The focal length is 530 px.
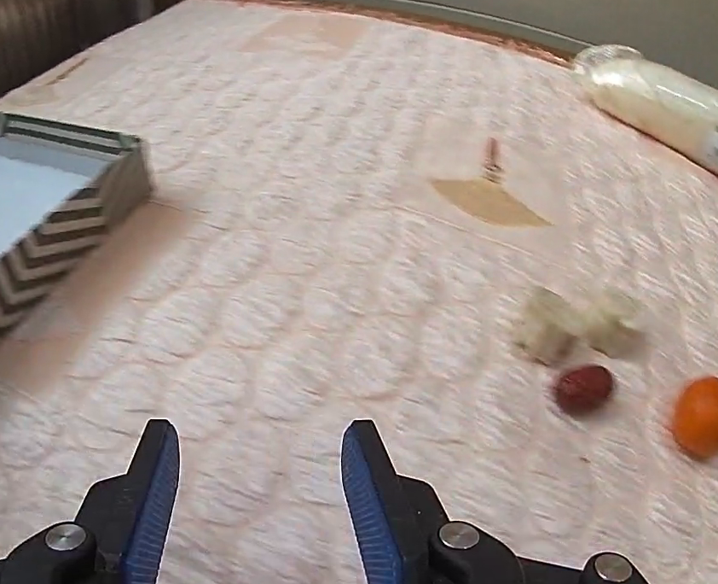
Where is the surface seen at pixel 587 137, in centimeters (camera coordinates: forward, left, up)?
(39.2, -19.3, 12.4)

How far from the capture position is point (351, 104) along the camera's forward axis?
0.377m

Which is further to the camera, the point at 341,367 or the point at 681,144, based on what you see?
the point at 681,144

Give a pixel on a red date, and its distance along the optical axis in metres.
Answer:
(583, 387), 0.199 metres

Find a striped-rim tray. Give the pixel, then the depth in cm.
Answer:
[43, 244], 20.3 cm

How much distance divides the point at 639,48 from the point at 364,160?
551 millimetres

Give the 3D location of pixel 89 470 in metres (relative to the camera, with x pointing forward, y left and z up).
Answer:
(0.162, 0.094, -0.064)

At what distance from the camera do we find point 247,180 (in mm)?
296

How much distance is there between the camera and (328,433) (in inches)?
7.40

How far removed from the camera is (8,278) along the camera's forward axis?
18.7cm

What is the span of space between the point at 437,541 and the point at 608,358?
18.5cm

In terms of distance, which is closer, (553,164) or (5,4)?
(553,164)

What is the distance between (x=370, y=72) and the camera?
0.430 m

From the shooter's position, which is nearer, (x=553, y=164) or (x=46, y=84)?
(x=553, y=164)

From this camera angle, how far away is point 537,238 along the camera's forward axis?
0.286 m

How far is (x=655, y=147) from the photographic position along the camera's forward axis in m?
0.394

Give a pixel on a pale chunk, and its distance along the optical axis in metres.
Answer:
(613, 324), 0.223 metres

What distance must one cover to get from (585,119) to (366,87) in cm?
19.6

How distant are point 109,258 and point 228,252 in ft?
0.197

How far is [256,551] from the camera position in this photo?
0.153m
